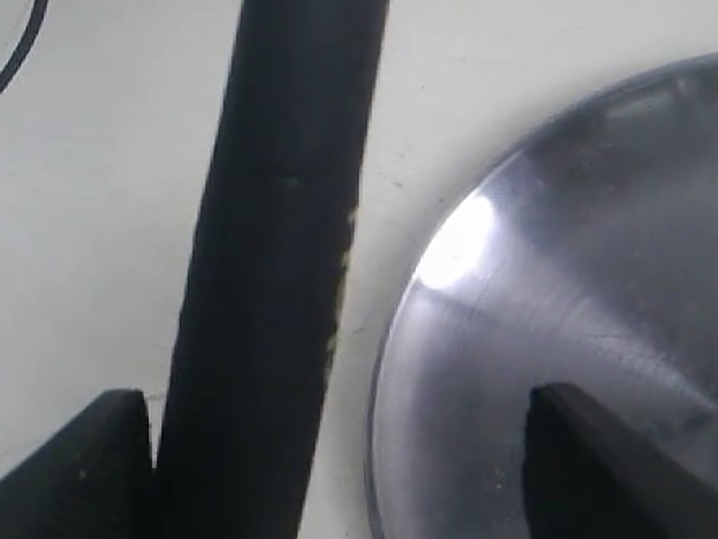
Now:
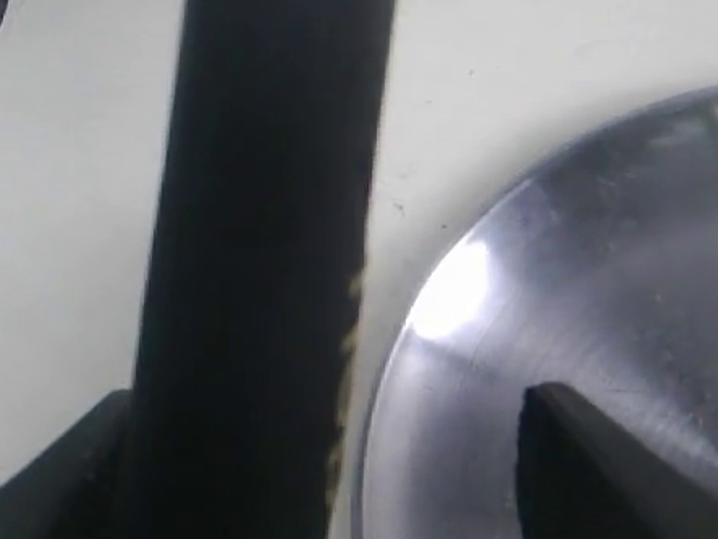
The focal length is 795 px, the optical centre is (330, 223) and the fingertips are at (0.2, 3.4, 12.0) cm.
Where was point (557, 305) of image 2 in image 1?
[545, 262]
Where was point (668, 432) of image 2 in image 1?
[645, 369]
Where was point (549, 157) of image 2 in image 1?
[535, 131]
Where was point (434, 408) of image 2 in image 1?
[438, 354]
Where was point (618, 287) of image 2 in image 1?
[600, 245]
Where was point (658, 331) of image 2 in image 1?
[637, 281]
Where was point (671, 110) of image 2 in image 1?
[647, 84]
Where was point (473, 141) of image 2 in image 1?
[464, 121]
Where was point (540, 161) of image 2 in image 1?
[527, 134]
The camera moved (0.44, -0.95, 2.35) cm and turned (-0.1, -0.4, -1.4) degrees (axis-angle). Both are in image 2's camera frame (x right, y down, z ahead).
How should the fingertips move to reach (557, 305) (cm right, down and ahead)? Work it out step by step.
Same point in image 1: (545, 262)
Lens distortion: small
With the camera's turn undone = (545, 262) rotated by (0.1, 0.4, 1.4) degrees = (550, 266)
Disparity in y = 266 - 305 = -39 px
Pixels from centre = 266 - 223 = 43 px
Depth = (focal length * move down - pixels from centre * move ahead) / disparity = (795 * (-0.95) - 43 * 2.35) / (-39) = (-755.25 - 101.05) / (-39) = -856.3 / (-39) = 22.0 cm
Right of the camera = (x - centre x) * depth / focal length = (557 - 330) * 22.0 / 795 = 6.3 cm
Down from the camera = (y - centre y) * depth / focal length = (305 - 223) * 22.0 / 795 = 2.3 cm
Offset = (right, down, depth) - fingertips = (6.3, 2.3, 22.0) - (0.2, 3.4, 12.0) = (6.1, -1.1, 10.0) cm
Would the fingertips close on that exact spot? no
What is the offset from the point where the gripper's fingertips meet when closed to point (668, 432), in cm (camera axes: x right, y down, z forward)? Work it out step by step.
Same point in image 1: (645, 369)
Lens distortion: small
With the camera's turn undone = (645, 369) rotated by (0.1, 0.4, 1.4) degrees = (648, 376)
Disparity in y = 376 - 432 = -56 px
Pixels from centre = 376 - 223 = 153 px
Depth = (focal length * move down - pixels from centre * move ahead) / disparity = (795 * (-0.95) - 153 * 2.35) / (-56) = (-755.25 - 359.55) / (-56) = -1114.8 / (-56) = 19.9 cm
Right of the camera = (x - centre x) * depth / focal length = (668 - 330) * 19.9 / 795 = 8.5 cm
Down from the camera = (y - centre y) * depth / focal length = (432 - 223) * 19.9 / 795 = 5.2 cm
Offset = (right, down, depth) - fingertips = (8.5, 5.2, 19.9) - (0.2, 3.4, 12.0) = (8.3, 1.8, 7.9) cm
Would the fingertips close on that exact spot? no
